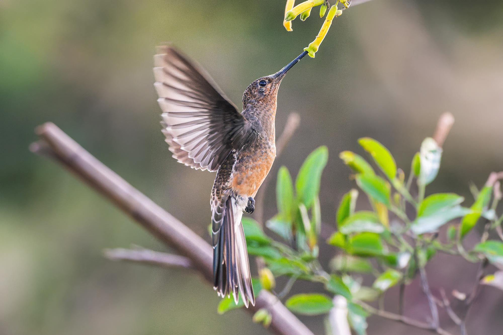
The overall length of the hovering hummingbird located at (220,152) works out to 19 cm.
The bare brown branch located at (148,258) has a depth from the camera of 70 cm.
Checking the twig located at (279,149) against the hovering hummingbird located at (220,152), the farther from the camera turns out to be the twig.
